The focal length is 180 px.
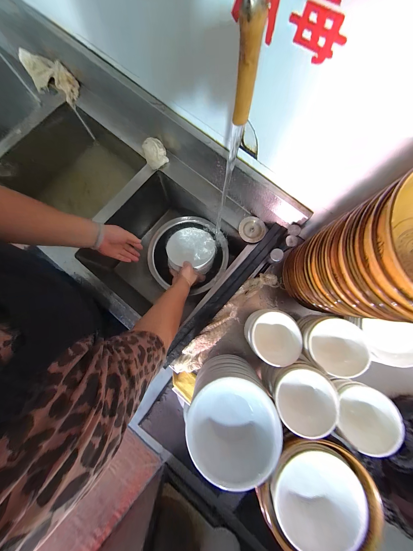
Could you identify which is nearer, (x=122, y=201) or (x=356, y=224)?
(x=356, y=224)

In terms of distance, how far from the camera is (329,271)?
0.291 meters

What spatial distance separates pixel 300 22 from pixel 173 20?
265 mm

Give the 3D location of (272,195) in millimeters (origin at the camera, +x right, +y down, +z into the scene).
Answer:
(171, -209, 471)

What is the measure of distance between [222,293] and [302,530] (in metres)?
0.433

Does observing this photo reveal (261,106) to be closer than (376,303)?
No

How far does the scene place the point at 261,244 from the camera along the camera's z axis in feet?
1.723

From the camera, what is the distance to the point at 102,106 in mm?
647

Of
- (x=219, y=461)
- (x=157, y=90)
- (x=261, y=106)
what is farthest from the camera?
(x=157, y=90)

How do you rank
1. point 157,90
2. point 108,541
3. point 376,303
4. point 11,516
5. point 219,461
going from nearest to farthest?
1. point 11,516
2. point 376,303
3. point 219,461
4. point 157,90
5. point 108,541

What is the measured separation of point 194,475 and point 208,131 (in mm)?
1567

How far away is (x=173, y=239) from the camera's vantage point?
26.94 inches

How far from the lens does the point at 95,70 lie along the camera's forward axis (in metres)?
0.559

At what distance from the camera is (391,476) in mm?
500

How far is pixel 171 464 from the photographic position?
1068 millimetres

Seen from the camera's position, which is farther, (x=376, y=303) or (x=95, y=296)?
(x=95, y=296)

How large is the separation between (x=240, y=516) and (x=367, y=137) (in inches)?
77.55

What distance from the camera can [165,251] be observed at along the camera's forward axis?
0.680 meters

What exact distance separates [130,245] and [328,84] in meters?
0.557

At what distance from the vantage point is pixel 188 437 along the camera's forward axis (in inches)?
13.55

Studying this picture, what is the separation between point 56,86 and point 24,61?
13.7cm

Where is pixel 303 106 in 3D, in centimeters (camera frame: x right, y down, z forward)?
(16.9, -29.4, 31.4)

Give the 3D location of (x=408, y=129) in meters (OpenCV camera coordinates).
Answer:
(0.274, -0.198, 0.245)
